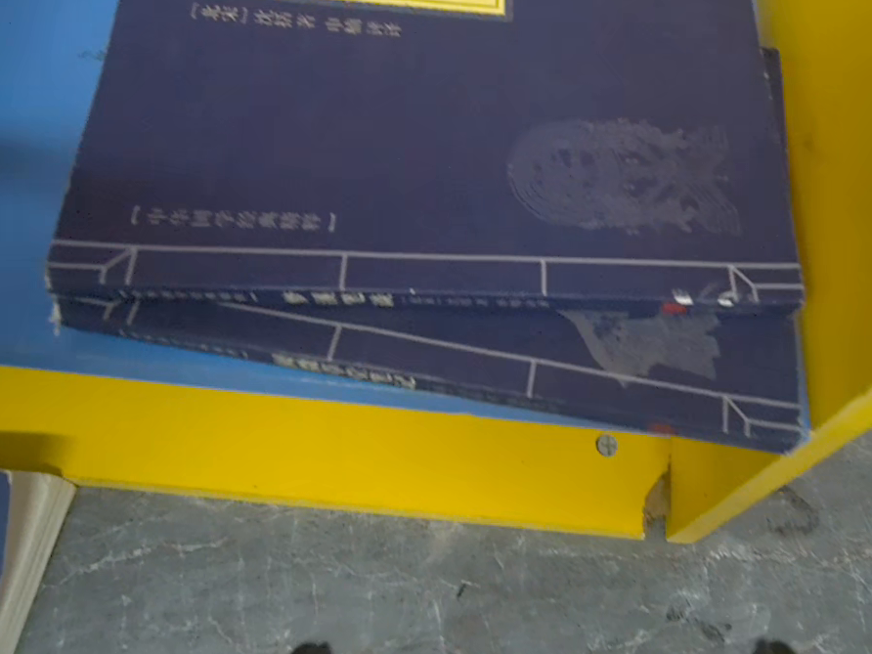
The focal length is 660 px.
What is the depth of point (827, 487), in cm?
32.1
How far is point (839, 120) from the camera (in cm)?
17.4
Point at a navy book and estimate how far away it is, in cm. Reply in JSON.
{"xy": [435, 93], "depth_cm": 17.9}
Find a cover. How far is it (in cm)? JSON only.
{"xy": [696, 373], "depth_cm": 16.7}
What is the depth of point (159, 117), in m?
0.17
